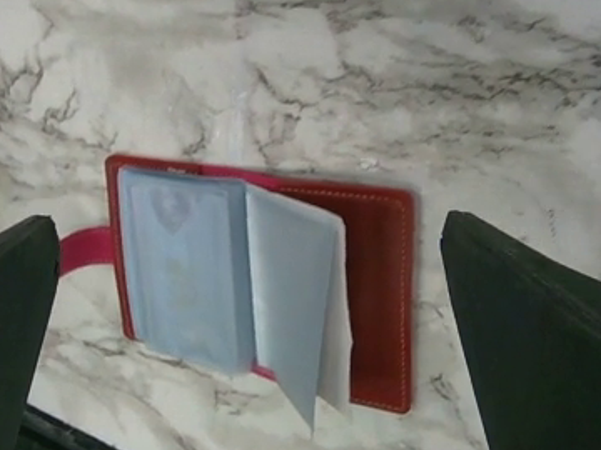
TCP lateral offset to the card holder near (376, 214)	Right 2 inches.
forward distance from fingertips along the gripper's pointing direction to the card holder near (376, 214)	3 inches.
